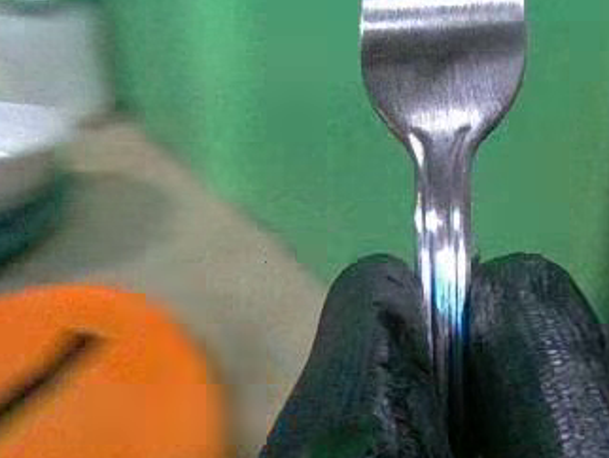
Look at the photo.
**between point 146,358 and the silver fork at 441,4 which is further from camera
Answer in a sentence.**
My answer is point 146,358.

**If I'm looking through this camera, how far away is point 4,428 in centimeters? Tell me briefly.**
30.0cm, roughly.

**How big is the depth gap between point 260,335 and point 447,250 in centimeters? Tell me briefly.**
25.1cm, approximately.

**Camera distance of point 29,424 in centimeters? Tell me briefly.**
Roughly 29.9cm from the viewpoint.

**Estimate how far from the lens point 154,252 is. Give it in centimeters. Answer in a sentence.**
The depth is 42.4cm.

